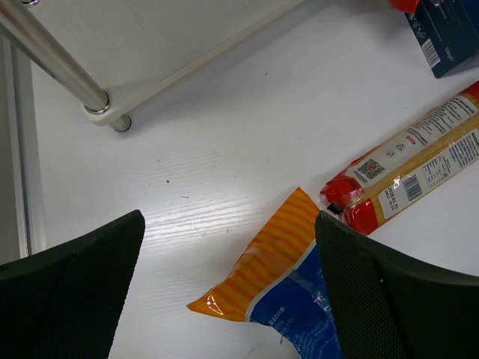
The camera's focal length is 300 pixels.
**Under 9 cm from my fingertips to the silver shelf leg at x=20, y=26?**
Nope

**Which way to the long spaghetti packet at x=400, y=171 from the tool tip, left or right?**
Easy: right.

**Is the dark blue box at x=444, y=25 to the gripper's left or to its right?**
Hmm, right.

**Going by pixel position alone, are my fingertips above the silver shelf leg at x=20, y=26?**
Nope.

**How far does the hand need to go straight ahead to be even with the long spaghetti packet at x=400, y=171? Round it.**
It's 6 in.

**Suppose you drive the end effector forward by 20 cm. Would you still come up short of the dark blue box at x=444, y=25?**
Yep

